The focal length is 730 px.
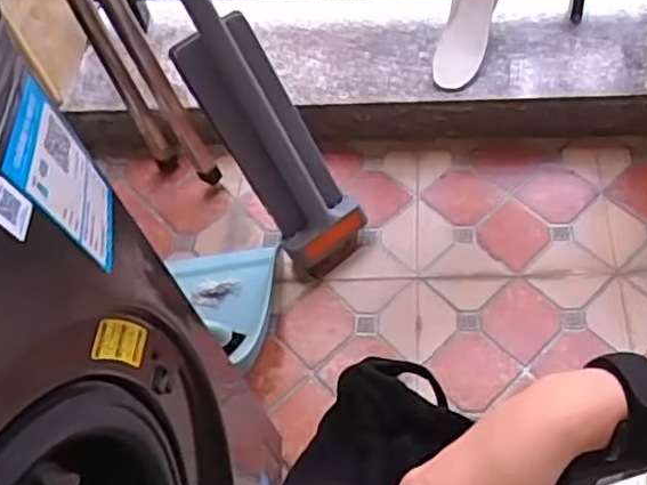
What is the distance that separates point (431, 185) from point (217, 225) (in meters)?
0.352

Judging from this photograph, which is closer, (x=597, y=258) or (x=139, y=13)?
(x=597, y=258)

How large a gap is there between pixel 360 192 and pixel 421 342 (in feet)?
0.913

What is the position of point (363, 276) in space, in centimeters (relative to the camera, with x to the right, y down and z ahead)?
(6.3, 5.0, 110.2)

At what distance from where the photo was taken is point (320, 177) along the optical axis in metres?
1.082

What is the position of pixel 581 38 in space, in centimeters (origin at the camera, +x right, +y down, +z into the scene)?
(45.0, -35.7, 120.9)

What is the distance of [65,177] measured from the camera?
438mm

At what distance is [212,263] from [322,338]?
0.211 m

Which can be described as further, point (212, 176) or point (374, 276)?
point (212, 176)

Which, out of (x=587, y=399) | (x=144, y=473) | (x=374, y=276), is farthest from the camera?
(x=374, y=276)

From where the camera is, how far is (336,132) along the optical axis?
1.247m

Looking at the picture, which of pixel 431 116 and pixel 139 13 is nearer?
pixel 431 116

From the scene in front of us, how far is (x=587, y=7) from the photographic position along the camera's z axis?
1213 mm

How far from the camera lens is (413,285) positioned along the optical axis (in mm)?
1085

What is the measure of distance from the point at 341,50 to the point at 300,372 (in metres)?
0.565

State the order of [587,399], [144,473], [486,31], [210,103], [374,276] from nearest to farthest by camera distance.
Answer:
[587,399] → [144,473] → [210,103] → [374,276] → [486,31]

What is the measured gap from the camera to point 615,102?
3.708 ft

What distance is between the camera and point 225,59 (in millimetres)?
968

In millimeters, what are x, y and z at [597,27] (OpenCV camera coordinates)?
(482, -378, 1215)

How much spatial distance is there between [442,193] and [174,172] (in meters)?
0.458

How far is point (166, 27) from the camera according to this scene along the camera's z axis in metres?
1.348

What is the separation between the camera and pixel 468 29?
4.025ft

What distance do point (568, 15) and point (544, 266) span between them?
47.2 cm
